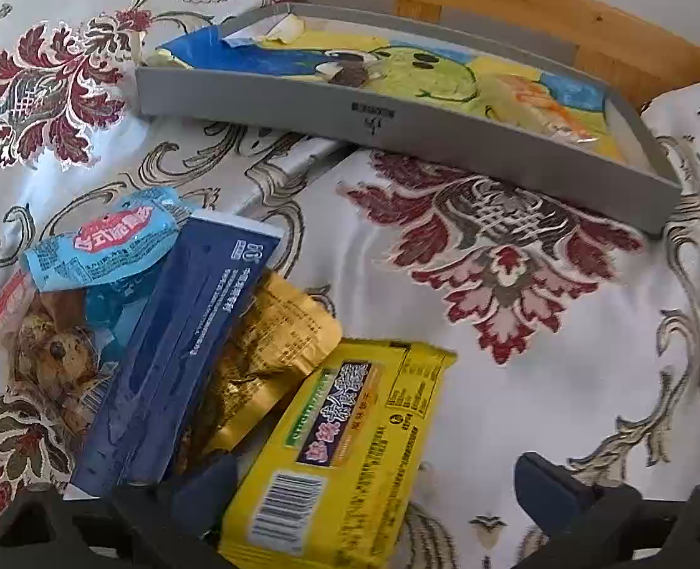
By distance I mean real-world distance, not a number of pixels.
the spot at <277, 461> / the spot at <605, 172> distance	0.218 m
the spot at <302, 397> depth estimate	0.163 m
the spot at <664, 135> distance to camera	0.276 m
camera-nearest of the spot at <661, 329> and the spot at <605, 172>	The spot at <661, 329>
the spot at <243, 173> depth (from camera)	0.247 m
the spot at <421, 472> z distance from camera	0.166 m
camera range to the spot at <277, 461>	0.143 m
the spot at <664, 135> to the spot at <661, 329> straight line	0.185 m
